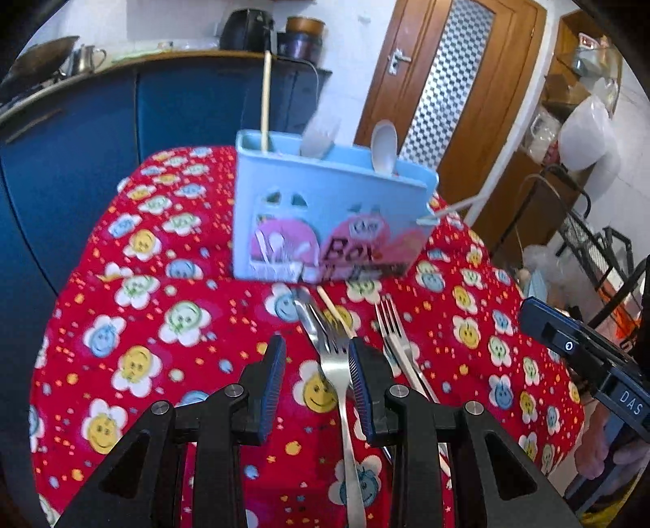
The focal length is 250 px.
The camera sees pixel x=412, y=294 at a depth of 24.3 cm.
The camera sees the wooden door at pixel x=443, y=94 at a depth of 100.7 cm.
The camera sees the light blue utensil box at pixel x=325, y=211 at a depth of 17.6 cm.
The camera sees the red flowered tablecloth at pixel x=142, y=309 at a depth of 16.5 cm.
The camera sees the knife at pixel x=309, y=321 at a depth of 19.4 cm.
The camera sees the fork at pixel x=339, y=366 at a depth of 16.7 cm.
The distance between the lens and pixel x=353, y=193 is 17.0 cm.
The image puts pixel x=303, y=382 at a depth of 16.2 cm.
